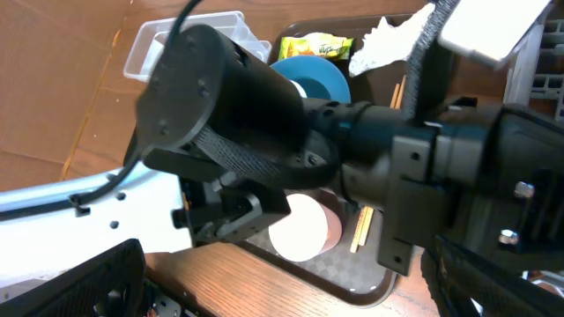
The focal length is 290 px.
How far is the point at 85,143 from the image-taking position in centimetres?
85.6

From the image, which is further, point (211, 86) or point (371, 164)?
point (371, 164)

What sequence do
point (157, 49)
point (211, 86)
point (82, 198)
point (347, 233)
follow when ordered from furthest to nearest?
point (157, 49)
point (347, 233)
point (82, 198)
point (211, 86)

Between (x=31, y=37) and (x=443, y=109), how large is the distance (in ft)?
3.42

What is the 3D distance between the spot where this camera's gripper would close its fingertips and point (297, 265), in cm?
34.3

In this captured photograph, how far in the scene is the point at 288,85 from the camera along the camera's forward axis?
14.9 centimetres

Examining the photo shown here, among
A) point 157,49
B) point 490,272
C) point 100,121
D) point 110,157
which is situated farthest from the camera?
point 100,121

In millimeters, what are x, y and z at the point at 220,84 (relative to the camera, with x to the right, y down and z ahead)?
(-23, -28, 111)

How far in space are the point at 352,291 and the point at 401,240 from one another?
287 millimetres

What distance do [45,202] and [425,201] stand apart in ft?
0.70

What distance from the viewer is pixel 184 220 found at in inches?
7.33

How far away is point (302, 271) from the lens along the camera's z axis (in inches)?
16.02

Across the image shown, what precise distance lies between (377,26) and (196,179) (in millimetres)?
398

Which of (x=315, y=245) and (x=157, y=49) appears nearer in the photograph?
(x=315, y=245)

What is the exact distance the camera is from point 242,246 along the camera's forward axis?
0.47 metres

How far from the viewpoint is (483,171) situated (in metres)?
0.11

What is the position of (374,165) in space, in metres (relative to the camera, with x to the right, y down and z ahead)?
(0.045, 0.004, 0.135)

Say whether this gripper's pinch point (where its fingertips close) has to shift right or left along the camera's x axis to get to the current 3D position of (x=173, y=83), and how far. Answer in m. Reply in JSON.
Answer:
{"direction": "left", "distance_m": 0.049}

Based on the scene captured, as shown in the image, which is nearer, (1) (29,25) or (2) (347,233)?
(2) (347,233)

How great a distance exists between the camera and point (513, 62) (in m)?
0.32

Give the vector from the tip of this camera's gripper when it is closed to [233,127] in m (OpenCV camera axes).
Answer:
(-0.019, -0.047, 0.025)

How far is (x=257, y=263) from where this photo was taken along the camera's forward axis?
1.476 feet

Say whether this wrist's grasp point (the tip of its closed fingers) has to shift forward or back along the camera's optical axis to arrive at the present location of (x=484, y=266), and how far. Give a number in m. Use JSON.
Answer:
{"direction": "back", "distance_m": 0.024}

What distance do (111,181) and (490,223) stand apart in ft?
0.68

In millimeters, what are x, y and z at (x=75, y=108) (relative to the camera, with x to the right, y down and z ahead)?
(-633, -150, 878)

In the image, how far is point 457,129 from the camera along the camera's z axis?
0.331 feet

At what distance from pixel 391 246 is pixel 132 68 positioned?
679 millimetres
